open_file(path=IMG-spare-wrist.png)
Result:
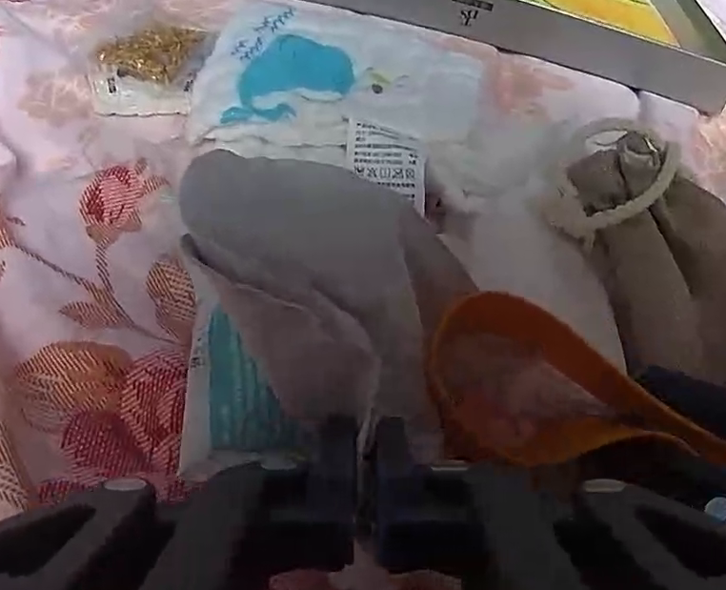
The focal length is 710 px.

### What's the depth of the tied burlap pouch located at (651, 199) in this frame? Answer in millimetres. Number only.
253

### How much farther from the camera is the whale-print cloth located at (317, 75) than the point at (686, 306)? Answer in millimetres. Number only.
59

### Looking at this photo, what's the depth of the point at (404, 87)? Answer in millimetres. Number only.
301

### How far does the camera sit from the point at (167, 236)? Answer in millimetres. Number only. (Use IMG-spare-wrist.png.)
245

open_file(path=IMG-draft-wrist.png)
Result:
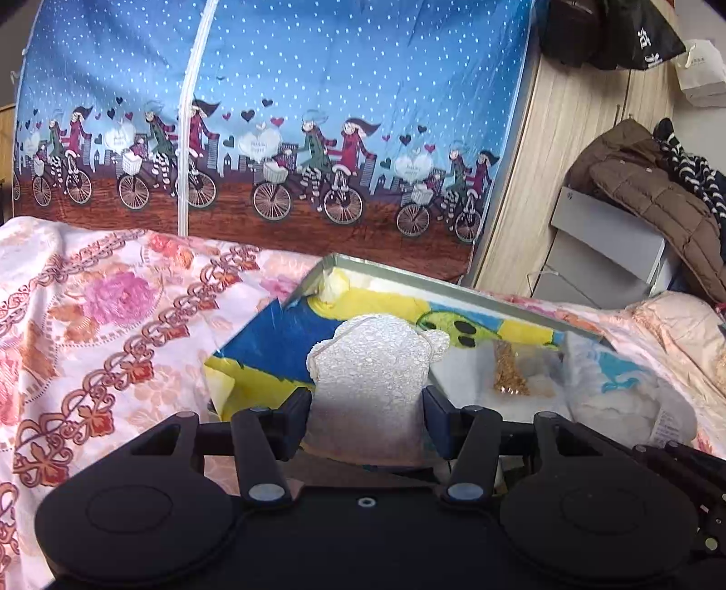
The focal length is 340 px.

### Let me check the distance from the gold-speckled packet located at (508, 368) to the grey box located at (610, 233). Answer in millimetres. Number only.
762

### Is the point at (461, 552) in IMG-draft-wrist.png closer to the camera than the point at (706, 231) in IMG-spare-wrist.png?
yes

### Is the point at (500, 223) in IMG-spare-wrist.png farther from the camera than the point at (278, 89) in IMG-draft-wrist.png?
no

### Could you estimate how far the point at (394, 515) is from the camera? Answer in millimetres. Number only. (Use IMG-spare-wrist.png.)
101

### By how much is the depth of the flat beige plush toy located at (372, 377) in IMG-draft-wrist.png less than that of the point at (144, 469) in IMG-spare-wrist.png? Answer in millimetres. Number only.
36

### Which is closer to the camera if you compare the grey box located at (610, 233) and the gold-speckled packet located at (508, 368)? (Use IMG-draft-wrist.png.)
gold-speckled packet

